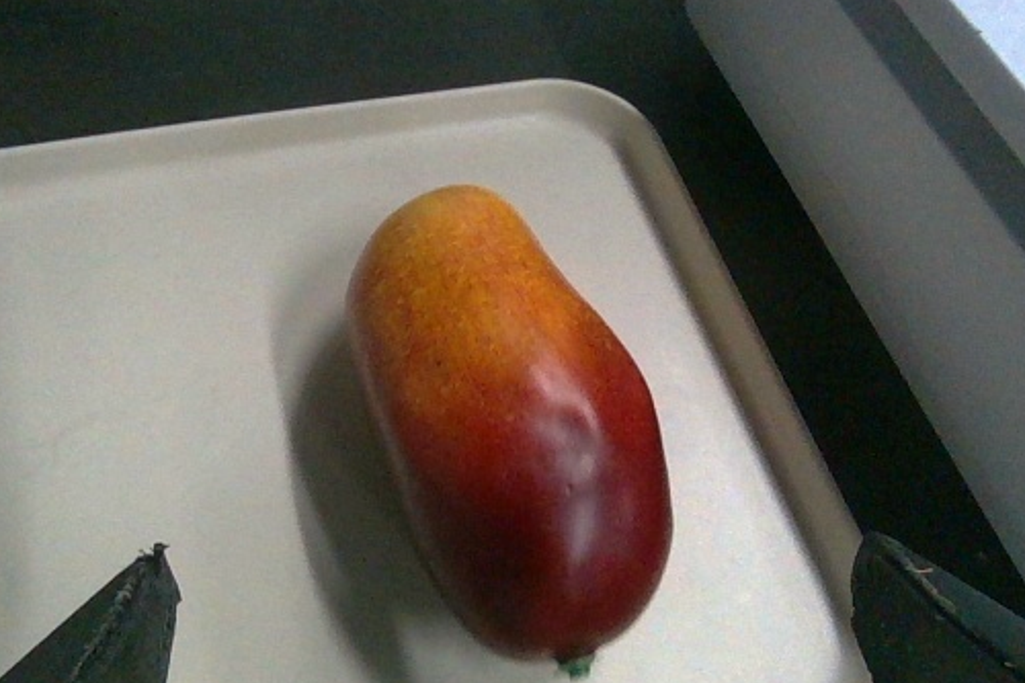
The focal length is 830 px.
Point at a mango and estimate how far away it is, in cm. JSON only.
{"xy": [507, 417], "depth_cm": 16.0}
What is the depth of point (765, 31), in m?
0.24
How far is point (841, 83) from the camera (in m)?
0.22
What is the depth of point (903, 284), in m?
0.21
